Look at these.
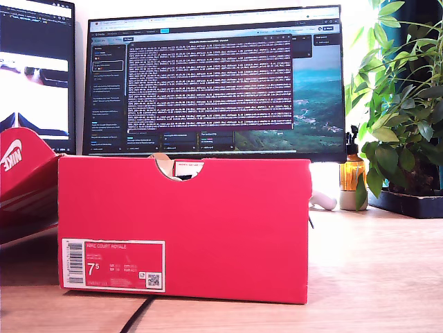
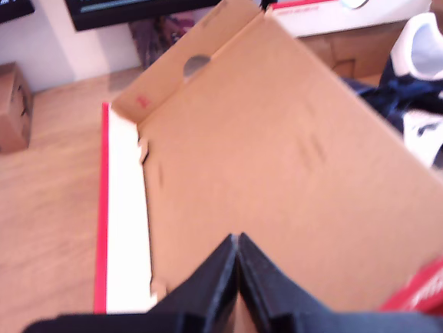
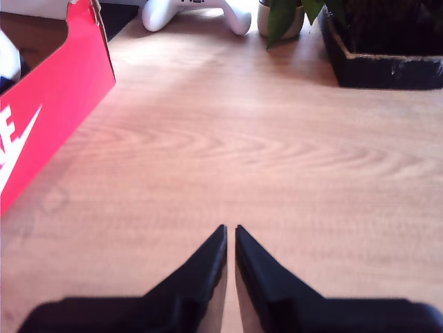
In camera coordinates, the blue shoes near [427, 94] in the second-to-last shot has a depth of 11.0 in.
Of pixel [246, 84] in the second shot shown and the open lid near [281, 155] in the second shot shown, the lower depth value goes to the open lid near [281, 155] in the second shot shown.
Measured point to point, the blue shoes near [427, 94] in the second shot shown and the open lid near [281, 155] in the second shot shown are 5.3 in apart.
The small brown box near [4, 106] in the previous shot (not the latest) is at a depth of 16.9 in.
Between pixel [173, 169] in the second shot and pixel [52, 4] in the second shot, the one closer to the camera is pixel [173, 169] in the second shot.
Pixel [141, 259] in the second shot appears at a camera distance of 10.9 in.
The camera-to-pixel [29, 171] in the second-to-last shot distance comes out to 16.4 in.
